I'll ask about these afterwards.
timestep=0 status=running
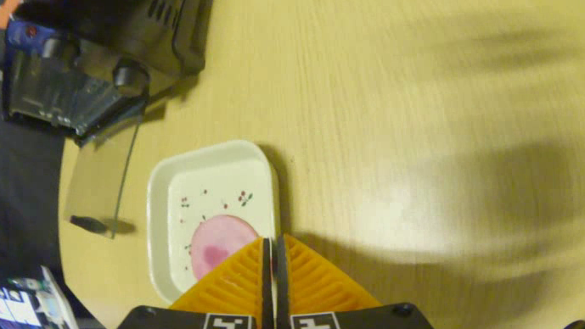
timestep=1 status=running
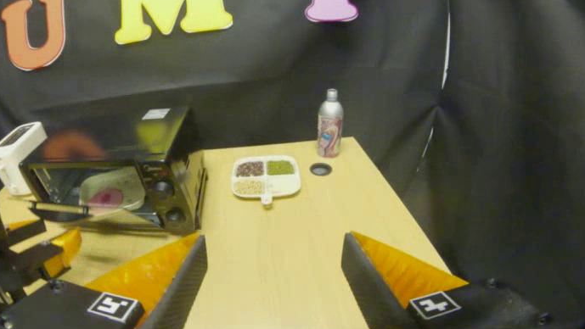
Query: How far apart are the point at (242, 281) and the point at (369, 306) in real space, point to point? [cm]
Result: 34.5cm.
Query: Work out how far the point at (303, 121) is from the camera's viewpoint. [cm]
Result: 82.5cm.
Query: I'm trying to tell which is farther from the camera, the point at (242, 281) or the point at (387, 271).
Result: The point at (242, 281).
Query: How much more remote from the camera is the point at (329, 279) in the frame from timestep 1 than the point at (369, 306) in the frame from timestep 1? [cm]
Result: 29.9cm.
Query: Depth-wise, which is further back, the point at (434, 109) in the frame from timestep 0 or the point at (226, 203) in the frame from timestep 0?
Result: The point at (226, 203) in the frame from timestep 0.
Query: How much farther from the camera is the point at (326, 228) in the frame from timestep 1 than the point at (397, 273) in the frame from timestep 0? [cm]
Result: 37.7cm.
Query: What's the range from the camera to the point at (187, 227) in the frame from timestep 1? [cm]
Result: 45.7cm.
